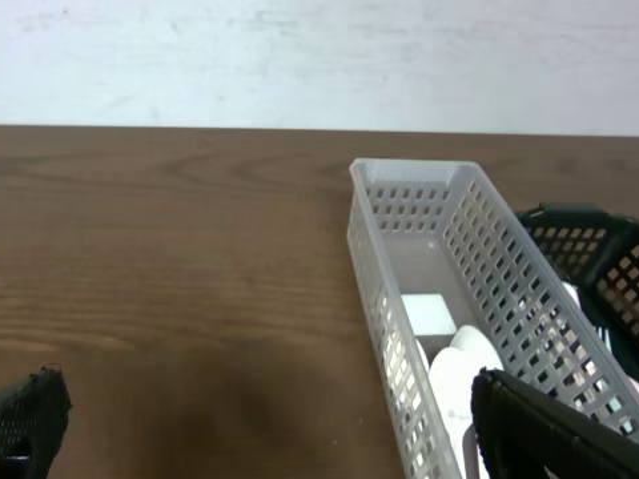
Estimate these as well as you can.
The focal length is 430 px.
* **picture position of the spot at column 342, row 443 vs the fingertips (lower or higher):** lower
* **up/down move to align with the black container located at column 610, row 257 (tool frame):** 4.3 in down
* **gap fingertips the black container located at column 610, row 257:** 16.7 in
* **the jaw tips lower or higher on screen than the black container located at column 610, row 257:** lower
